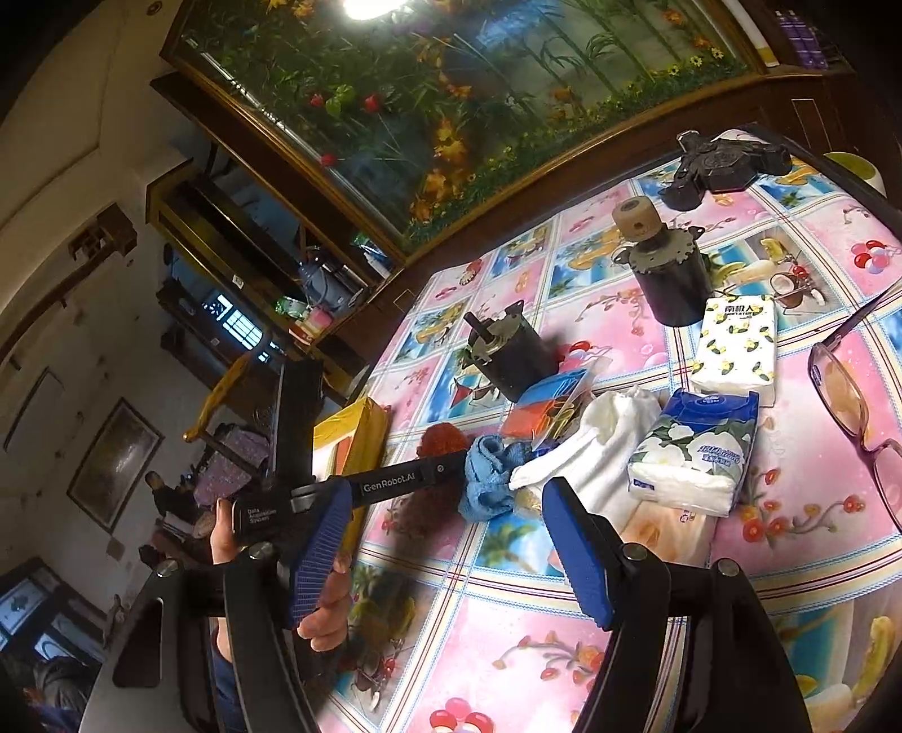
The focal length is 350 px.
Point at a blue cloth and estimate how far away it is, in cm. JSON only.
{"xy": [490, 464], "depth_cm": 21.5}
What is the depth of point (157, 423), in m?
3.642
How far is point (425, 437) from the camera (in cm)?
30.0
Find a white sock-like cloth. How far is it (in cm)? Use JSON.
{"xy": [615, 423], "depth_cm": 15.6}
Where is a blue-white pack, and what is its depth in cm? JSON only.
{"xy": [690, 464], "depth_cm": 11.3}
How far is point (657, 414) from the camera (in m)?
0.164
